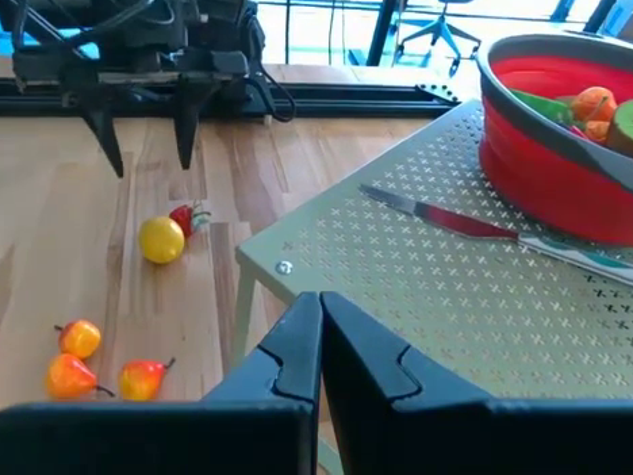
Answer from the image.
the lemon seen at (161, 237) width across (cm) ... 4
